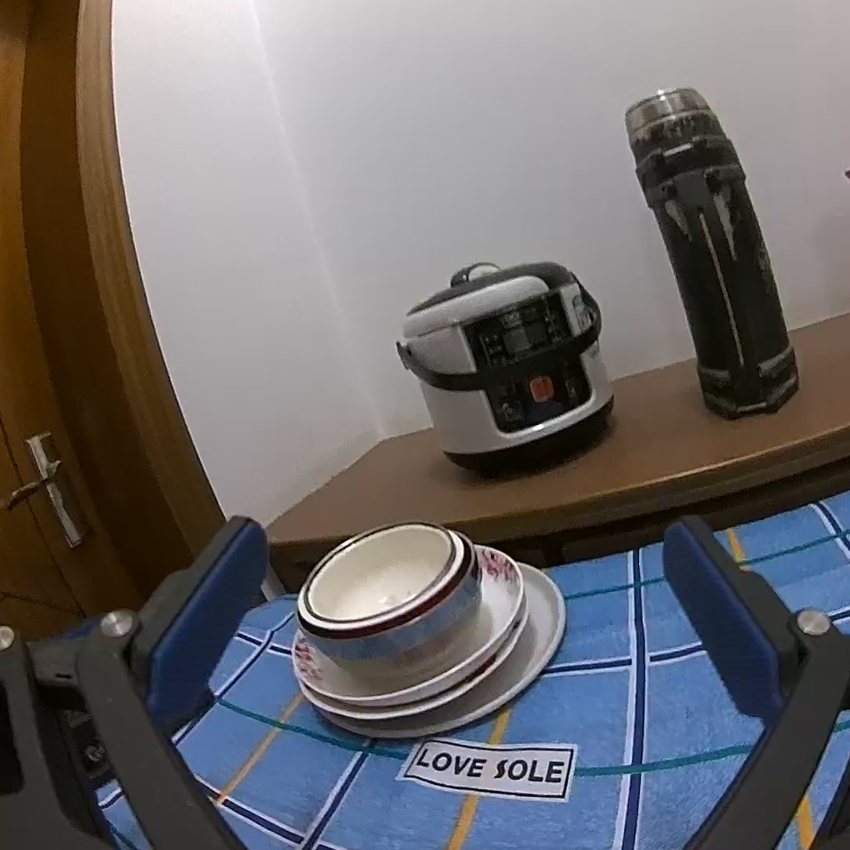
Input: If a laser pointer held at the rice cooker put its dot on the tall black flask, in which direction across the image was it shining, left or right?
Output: Right.
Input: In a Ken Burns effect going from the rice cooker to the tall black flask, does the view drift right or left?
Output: Right.
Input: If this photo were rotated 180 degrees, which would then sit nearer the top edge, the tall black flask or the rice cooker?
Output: The rice cooker.
